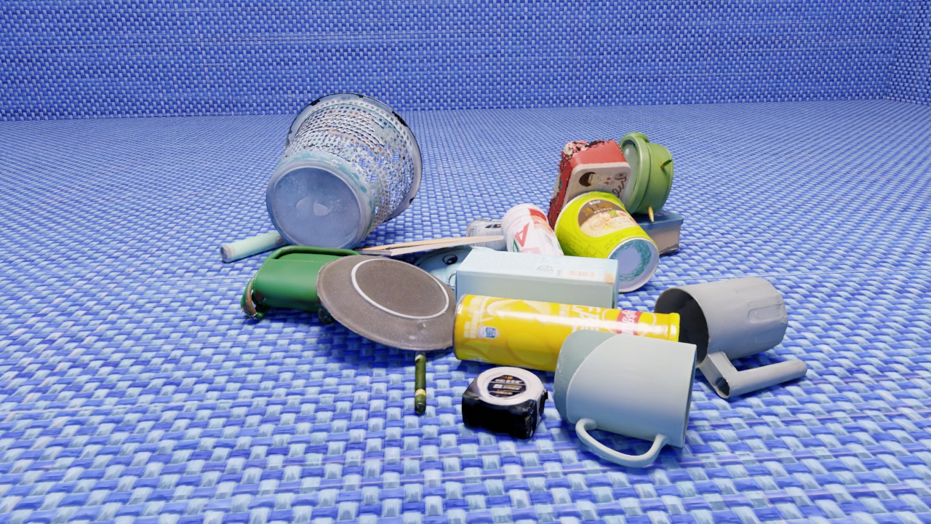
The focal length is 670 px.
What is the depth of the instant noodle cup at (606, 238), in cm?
88.8
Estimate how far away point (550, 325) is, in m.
0.621
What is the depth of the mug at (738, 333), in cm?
66.3
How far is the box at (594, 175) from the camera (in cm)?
97.2
